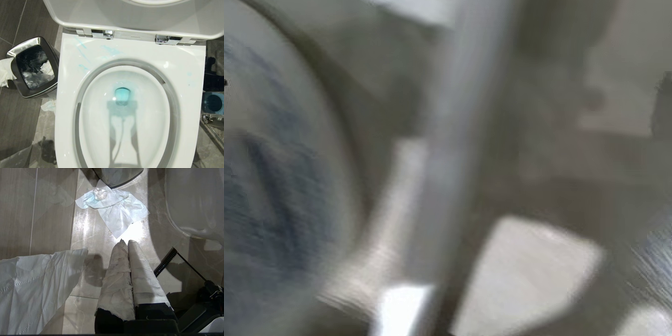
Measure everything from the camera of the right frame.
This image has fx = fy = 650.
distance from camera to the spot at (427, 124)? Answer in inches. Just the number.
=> 6.4
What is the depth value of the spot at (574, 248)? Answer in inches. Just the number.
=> 6.5
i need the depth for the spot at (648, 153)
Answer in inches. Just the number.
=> 6.0
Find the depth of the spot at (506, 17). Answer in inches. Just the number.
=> 5.9
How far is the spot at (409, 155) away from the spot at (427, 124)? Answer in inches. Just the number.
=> 0.4
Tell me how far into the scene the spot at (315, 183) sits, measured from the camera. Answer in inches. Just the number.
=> 6.3
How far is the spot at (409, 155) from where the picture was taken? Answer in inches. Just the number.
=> 6.6
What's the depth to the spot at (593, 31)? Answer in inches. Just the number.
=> 5.7
